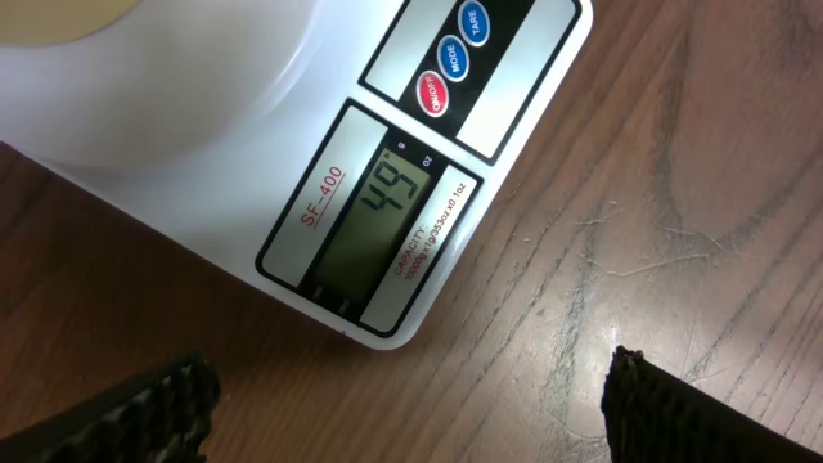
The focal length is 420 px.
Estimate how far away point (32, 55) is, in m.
0.13
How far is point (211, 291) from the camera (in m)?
0.17
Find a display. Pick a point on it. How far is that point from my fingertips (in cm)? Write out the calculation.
Where the fingertips would meet: pixel (410, 380), depth ~ 9.5 cm
Display: pixel (350, 270), depth ~ 14.9 cm
Ahead = object depth - fingertip depth = 14.9 - 9.5 = 5.4 cm
Right of the fingertips ~ -2.2 cm
Down from the fingertips ~ -2.0 cm
Total distance = sqrt(ahead**2 + right**2 + down**2) = sqrt(5.4**2 + (-2.2)**2 + (-2.0)**2) = 6.2 cm
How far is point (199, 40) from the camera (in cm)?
12.7
